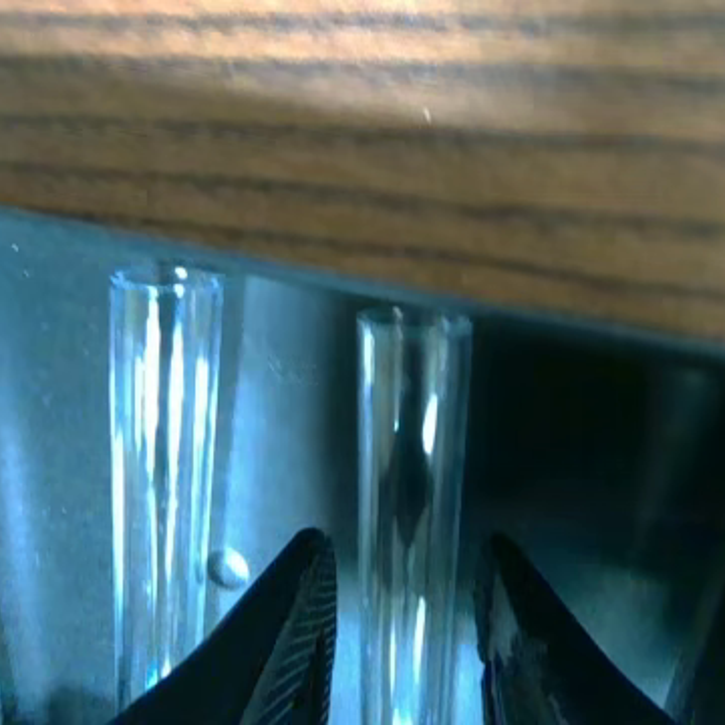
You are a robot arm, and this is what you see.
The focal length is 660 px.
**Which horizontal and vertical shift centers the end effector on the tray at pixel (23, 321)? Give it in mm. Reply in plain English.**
Jog 72 millimetres to the left and 24 millimetres up.

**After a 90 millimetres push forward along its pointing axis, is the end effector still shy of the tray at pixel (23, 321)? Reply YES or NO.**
NO

